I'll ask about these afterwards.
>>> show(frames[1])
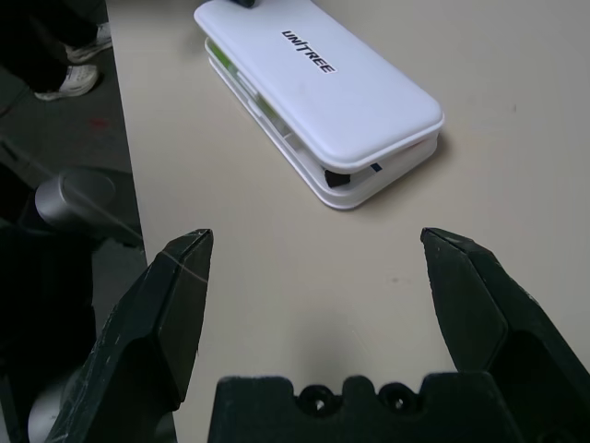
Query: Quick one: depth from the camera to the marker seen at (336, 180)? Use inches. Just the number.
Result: 8.7
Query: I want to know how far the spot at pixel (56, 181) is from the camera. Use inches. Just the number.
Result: 15.9
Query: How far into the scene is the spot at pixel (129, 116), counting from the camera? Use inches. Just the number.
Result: 11.5
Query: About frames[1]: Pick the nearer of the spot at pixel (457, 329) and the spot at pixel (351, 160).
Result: spot at pixel (457, 329)
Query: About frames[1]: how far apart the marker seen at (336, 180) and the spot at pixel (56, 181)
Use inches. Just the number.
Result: 13.5
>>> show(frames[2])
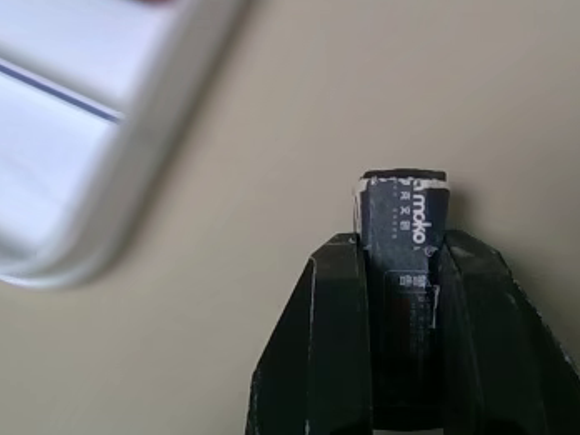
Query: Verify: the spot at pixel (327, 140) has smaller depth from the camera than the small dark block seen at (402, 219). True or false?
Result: false
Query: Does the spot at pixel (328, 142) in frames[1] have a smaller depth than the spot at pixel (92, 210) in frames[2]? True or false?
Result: false
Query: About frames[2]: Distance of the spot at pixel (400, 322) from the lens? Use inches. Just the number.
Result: 4.3
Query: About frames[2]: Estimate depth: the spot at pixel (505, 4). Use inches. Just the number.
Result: 5.3
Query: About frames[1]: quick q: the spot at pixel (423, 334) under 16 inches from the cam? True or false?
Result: true
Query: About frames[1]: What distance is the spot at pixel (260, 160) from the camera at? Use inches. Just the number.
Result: 9.9
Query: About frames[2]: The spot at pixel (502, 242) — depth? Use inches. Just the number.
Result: 5.0
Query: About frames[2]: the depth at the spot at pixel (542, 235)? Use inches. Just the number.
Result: 4.9
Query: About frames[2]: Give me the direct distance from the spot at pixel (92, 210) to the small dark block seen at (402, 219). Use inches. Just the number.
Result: 2.4
